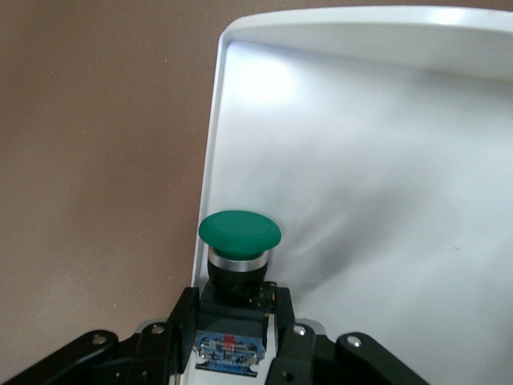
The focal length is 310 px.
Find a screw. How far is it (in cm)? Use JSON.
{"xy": [355, 341], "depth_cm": 10.7}
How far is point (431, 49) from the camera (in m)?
0.111
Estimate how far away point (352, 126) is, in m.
0.152
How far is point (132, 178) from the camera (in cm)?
25.2
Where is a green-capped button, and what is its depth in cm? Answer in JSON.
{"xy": [241, 234], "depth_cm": 14.2}
